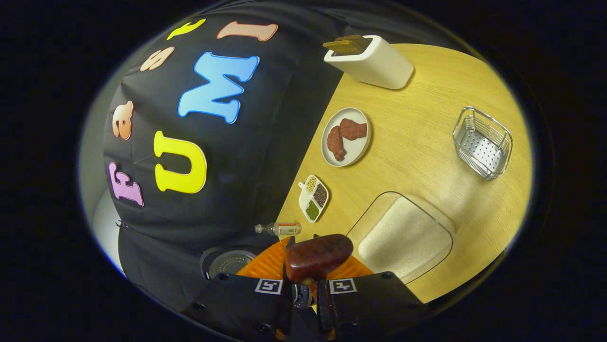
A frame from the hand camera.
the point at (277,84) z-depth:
21.8 in
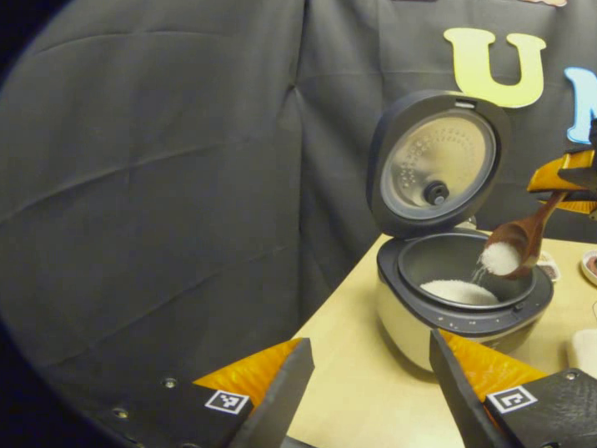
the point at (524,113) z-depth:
21.5 in
